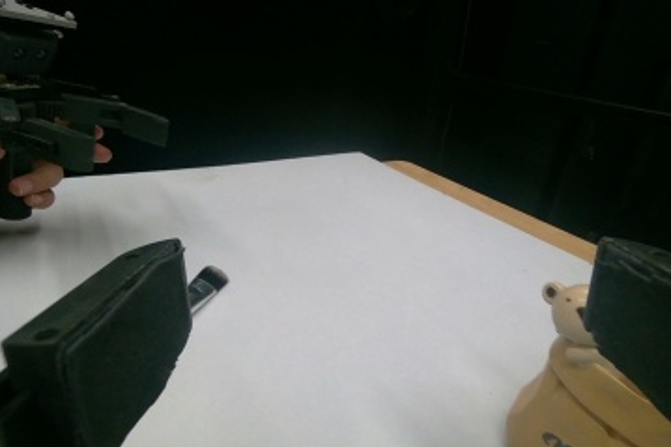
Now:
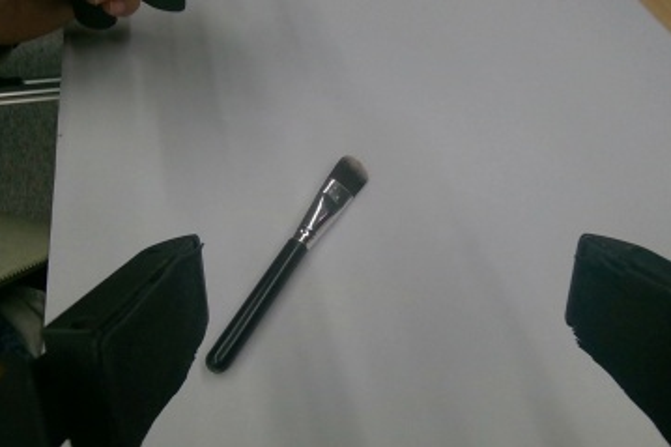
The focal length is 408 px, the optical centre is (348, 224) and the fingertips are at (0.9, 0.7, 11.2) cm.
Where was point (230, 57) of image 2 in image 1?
[126, 233]
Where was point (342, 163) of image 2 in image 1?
[206, 269]
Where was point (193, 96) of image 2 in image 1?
[92, 256]
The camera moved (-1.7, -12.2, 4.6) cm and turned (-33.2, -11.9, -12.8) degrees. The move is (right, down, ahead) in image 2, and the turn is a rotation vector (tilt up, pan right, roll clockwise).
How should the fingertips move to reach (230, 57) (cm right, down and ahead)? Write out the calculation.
In image 1: (126, 233)
Lens distortion: small
Corrected for the turn = (126, 233) rotated by (33.2, 11.9, 12.8) degrees = (227, -67)
Disparity in y = -67 - 57 = -124 px
Pixels from centre = -67 - 224 = -291 px
Depth = (focal length × move down - pixels from centre × move ahead) / disparity = (408 × (-12.2) - (-291) × 4.6) / (-124) = (-4977.6 - (-1338.6)) / (-124) = -3639 / (-124) = 29.3 cm
Right of the camera = (x - centre x) × depth / focal length = (230 - 348) × 29.3 / 408 = -8.5 cm
Down from the camera = (y - centre y) × depth / focal length = (57 - 224) × 29.3 / 408 = -12.0 cm
Offset = (right, down, depth) - fingertips = (-8.5, -12.0, 29.3) - (0.9, 0.7, 11.2) = (-9.4, -12.7, 18.1) cm
Between the fingers? no
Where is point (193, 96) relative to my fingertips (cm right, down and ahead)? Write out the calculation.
In image 1: (92, 256)
Lens distortion: small
Corrected for the turn = (92, 256) rotated by (33.2, 11.9, 12.8) degrees = (194, -44)
Disparity in y = -44 - 96 = -140 px
Pixels from centre = -44 - 224 = -268 px
Depth = (focal length × move down - pixels from centre × move ahead) / disparity = (408 × (-12.2) - (-268) × 4.6) / (-140) = (-4977.6 - (-1232.8)) / (-140) = -3744.8 / (-140) = 26.7 cm
Right of the camera = (x - centre x) × depth / focal length = (193 - 348) × 26.7 / 408 = -10.1 cm
Down from the camera = (y - centre y) × depth / focal length = (96 - 224) × 26.7 / 408 = -8.4 cm
Offset = (right, down, depth) - fingertips = (-10.1, -8.4, 26.7) - (0.9, 0.7, 11.2) = (-11.0, -9.1, 15.5) cm
Between the fingers? no
